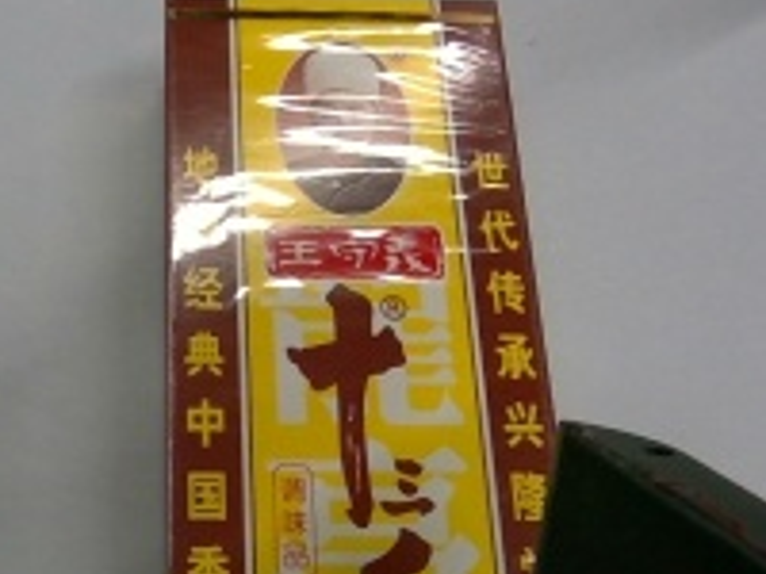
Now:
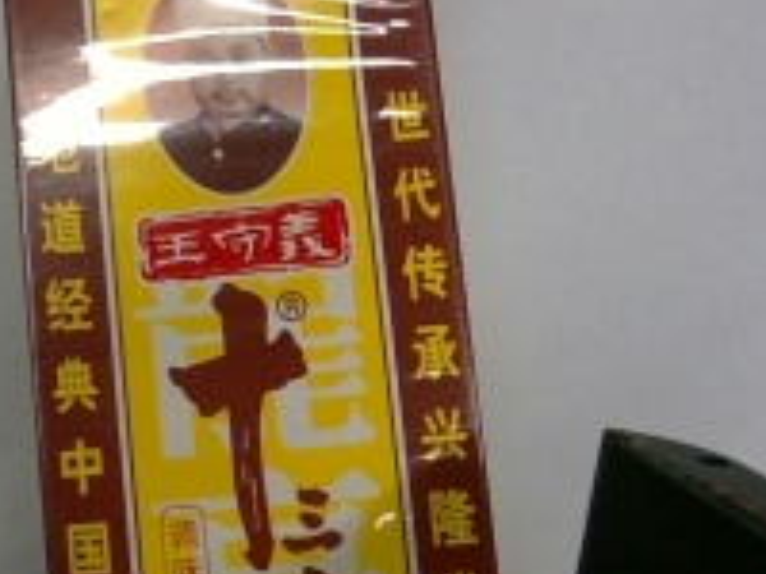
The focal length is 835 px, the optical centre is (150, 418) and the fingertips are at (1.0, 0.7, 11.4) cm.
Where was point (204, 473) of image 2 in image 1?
[313, 438]
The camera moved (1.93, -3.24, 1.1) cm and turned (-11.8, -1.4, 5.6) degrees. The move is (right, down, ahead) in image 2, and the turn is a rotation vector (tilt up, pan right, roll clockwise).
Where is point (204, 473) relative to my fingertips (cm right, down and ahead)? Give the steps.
In image 1: (313, 438)
Lens distortion: small
Without the rotation = (313, 438) rotated by (11.8, 1.4, -5.6) degrees = (330, 247)
Disparity in y = 247 - 473 = -226 px
Pixels from centre = 247 - 418 = -171 px
Depth = (focal length * move down - pixels from centre * move ahead) / disparity = (835 * (-3.24) - (-171) * 1.1) / (-226) = (-2705.4 - (-188.1)) / (-226) = -2517.3 / (-226) = 11.1 cm
Right of the camera = (x - centre x) * depth / focal length = (204 - 150) * 11.1 / 835 = 0.7 cm
Down from the camera = (y - centre y) * depth / focal length = (473 - 418) * 11.1 / 835 = 0.7 cm
Offset = (right, down, depth) - fingertips = (0.7, 0.7, 11.1) - (1.0, 0.7, 11.4) = (-0.3, 0.0, -0.3) cm
Between the fingers? yes
